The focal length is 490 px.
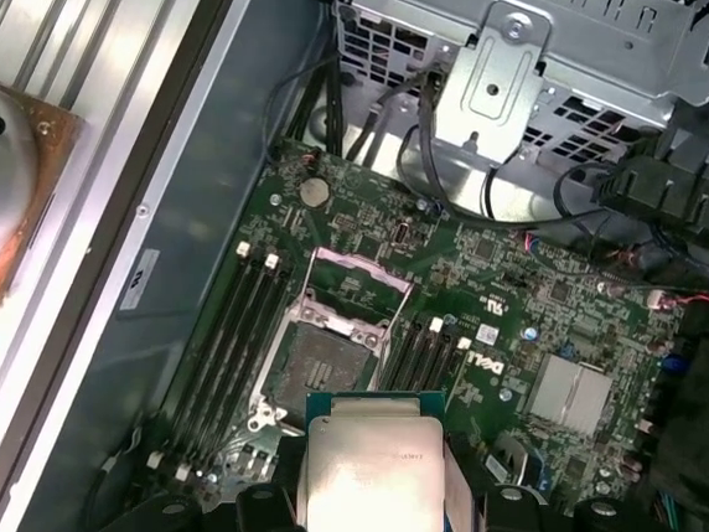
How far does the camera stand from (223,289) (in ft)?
1.095

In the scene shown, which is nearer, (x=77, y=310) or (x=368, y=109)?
(x=77, y=310)

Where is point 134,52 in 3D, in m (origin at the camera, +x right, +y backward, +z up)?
(-0.166, -0.363, 0.161)

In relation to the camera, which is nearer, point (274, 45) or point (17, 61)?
point (274, 45)

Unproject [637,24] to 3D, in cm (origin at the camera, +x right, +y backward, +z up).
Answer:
(15.4, -26.4, 13.1)

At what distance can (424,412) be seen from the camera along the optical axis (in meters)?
0.165

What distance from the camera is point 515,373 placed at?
333 mm

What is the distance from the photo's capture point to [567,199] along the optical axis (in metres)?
0.356

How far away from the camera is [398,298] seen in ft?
1.103

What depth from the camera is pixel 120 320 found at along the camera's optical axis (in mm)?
222

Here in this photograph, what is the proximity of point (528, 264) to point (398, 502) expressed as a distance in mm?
227

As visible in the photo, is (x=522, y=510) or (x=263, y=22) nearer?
(x=522, y=510)

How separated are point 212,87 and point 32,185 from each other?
0.754 feet

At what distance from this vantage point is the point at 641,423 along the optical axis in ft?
1.084

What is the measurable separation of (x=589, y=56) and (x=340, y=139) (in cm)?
16.5

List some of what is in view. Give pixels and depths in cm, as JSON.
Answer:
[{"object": "cpu cover", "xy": [348, 262], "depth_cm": 33.7}]

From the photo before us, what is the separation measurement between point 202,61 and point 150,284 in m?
0.109

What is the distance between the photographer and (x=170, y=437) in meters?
0.326
